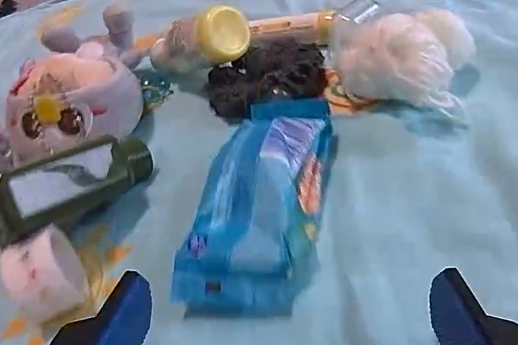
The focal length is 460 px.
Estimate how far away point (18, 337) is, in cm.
15.6
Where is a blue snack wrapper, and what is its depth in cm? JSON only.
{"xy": [261, 209], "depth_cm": 15.9}
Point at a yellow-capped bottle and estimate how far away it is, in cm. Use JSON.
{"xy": [206, 38], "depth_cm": 22.5}
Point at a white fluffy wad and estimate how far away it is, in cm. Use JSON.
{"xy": [399, 60], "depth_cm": 18.8}
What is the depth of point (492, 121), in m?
0.187
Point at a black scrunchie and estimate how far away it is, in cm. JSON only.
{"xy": [265, 79], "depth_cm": 23.0}
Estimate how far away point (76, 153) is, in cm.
17.9
